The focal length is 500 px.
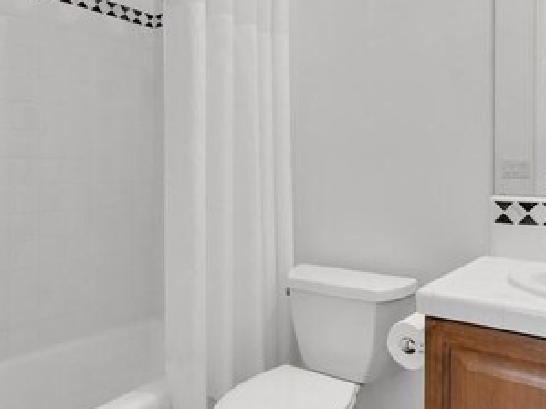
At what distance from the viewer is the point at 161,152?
8.08 feet

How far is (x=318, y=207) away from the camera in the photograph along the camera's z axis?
6.36 ft

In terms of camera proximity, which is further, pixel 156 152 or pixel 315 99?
pixel 156 152

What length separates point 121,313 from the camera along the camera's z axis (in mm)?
2363

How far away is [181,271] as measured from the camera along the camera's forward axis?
1700 mm

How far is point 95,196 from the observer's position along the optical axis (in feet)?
7.39

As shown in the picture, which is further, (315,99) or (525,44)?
(315,99)

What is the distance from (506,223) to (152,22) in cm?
184

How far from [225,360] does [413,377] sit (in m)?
0.66

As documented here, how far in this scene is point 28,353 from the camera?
206 cm

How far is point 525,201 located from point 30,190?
5.92ft

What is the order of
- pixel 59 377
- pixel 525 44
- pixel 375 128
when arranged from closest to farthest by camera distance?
pixel 525 44
pixel 375 128
pixel 59 377

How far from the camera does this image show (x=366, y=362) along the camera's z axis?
1.62 meters

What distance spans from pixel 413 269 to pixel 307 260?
1.47 ft

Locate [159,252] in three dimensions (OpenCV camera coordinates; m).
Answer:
(-0.53, 0.22, 2.48)

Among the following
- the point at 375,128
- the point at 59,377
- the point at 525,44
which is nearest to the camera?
the point at 525,44

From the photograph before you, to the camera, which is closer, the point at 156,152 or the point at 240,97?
the point at 240,97

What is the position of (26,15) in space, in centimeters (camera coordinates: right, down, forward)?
(-94, -74, 196)

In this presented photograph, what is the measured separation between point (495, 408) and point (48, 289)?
172cm

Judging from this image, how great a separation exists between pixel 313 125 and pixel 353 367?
894 mm

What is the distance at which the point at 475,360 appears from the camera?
3.58ft

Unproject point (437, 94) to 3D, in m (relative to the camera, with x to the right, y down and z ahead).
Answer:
(0.56, -0.38, 1.61)

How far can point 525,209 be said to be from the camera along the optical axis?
147cm
